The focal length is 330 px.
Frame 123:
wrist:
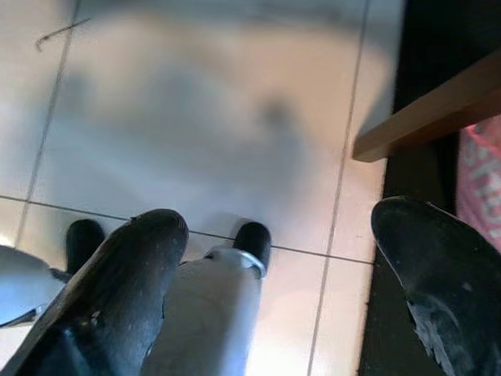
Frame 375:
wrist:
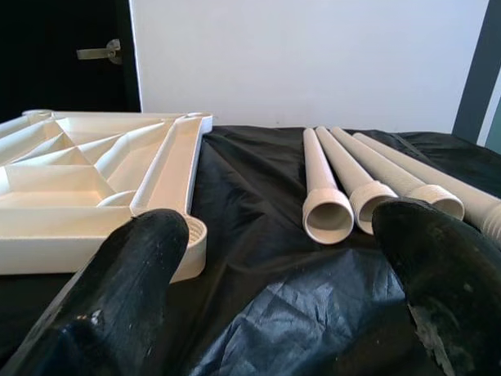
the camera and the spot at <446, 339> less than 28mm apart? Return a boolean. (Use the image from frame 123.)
False
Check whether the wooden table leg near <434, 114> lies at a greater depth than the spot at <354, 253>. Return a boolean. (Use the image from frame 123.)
False
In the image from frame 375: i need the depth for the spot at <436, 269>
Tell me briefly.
It's 71mm away.
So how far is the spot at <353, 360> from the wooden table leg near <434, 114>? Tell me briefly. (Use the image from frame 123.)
That's roughly 454mm.
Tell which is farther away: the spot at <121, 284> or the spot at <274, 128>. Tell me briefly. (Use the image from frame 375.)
The spot at <274, 128>, it's more distant.
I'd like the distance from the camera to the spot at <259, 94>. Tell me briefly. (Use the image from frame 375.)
I'd say 811mm.
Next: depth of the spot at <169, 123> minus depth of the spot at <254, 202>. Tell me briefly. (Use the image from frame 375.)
Roughly 316mm farther from the camera.
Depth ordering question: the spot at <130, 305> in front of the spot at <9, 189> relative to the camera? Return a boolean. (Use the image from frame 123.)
True
